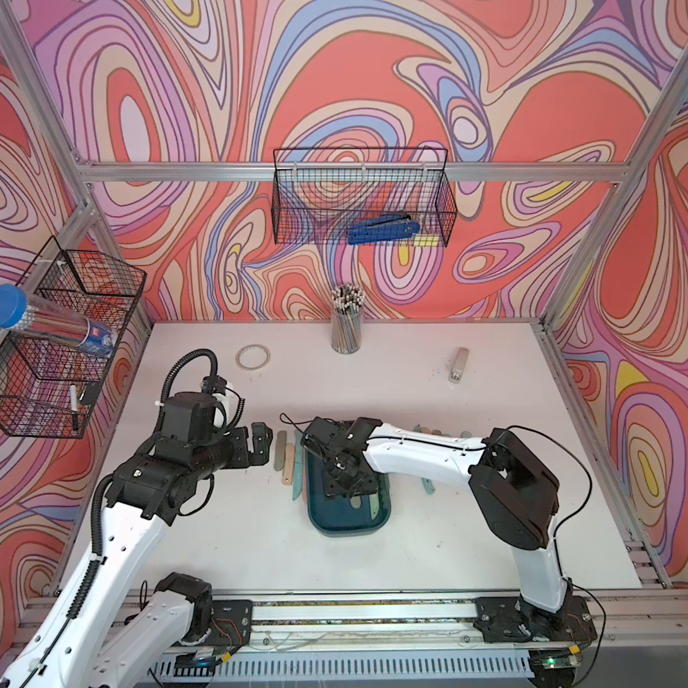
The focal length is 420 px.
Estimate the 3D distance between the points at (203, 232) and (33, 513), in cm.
70.4
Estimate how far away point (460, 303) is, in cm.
122.9
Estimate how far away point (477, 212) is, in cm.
102.3
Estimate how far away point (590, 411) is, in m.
1.083
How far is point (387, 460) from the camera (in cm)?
61.3
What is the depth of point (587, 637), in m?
0.730
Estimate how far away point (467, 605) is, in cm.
77.8
